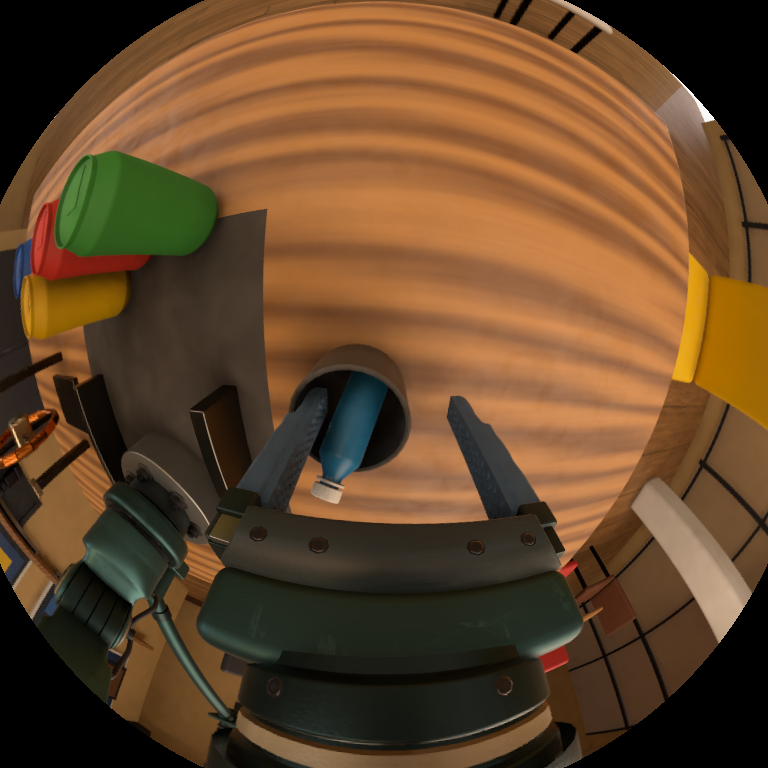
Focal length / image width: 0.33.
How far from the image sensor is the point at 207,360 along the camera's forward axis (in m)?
0.181

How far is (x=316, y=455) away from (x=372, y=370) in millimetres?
68

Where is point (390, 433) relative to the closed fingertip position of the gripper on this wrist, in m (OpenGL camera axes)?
(0.002, -0.021, -0.007)

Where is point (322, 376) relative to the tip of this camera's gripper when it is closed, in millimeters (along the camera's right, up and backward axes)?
(-48, 18, -15)

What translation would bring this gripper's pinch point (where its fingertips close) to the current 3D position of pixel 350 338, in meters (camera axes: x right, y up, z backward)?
(-0.026, 0.045, -0.008)

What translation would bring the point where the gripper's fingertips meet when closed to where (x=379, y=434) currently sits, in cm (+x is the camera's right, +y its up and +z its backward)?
(-0.6, -2.4, -1.8)

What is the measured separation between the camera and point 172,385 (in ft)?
0.623

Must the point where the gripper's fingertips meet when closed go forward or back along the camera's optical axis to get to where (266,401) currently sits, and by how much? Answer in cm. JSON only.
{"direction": "forward", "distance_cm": 2.7}

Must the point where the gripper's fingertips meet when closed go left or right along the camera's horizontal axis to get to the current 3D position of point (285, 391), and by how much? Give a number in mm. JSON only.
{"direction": "left", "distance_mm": 80}

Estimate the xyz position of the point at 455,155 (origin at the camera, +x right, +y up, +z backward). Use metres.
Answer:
(0.051, 0.163, -0.125)

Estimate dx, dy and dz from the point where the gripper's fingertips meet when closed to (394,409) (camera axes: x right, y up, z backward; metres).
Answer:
(0.005, -0.006, -0.025)

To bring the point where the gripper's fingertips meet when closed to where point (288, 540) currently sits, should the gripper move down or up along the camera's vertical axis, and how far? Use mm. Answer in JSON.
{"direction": "down", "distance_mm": 23}

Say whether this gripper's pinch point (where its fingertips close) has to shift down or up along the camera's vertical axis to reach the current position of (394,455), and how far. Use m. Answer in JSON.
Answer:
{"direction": "down", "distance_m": 0.030}

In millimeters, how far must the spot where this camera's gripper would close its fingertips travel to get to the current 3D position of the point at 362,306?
68

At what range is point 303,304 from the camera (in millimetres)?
167

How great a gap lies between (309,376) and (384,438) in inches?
2.86

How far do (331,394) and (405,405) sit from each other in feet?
0.235

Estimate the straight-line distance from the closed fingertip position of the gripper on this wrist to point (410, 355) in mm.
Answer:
39

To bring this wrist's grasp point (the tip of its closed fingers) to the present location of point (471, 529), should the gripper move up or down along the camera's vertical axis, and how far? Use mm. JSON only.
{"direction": "down", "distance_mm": 24}

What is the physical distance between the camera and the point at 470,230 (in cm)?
14.7
